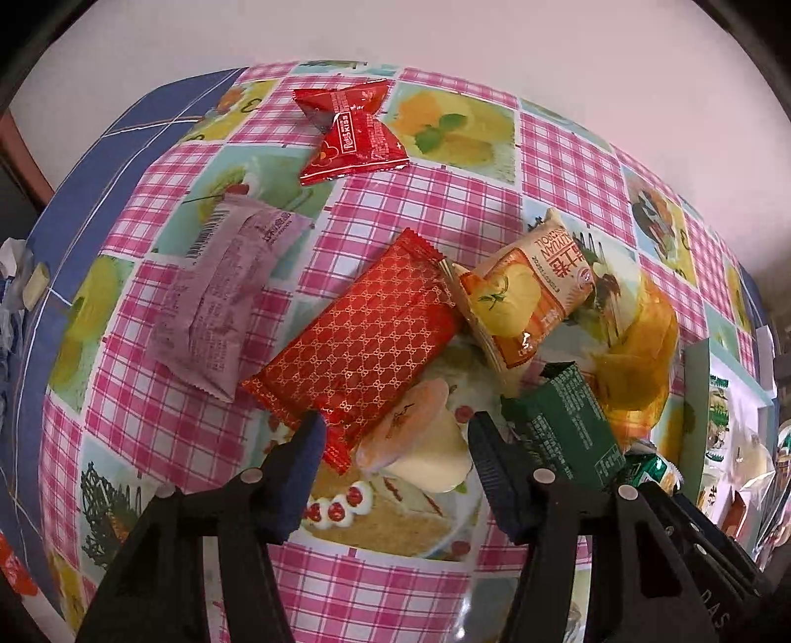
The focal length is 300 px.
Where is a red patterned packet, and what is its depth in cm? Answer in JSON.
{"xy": [361, 353], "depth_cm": 13.7}
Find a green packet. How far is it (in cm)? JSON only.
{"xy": [561, 427], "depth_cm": 12.1}
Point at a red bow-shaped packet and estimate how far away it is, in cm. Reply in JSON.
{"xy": [358, 144], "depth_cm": 16.4}
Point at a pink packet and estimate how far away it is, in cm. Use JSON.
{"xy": [198, 333], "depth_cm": 11.1}
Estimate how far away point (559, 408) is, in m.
0.123
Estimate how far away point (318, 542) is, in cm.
11.8
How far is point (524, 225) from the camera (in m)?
0.186
